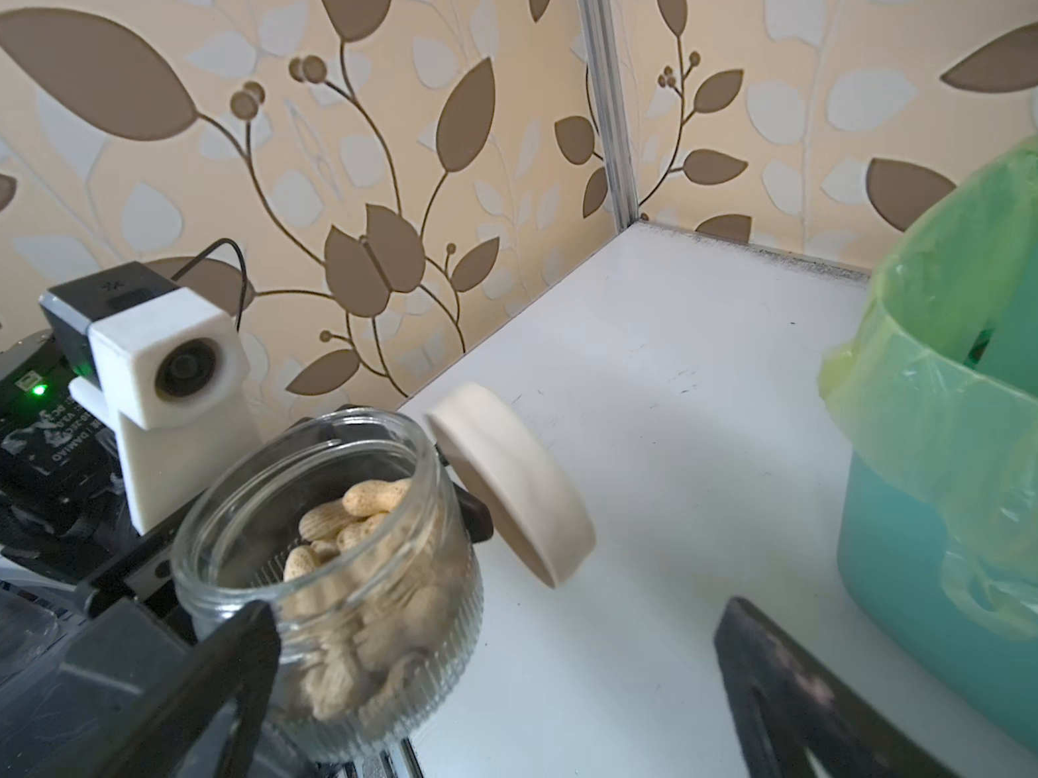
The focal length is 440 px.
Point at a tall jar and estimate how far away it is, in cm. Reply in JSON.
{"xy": [375, 619], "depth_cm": 11.9}
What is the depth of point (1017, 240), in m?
0.254
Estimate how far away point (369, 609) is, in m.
0.117
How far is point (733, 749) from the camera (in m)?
0.309
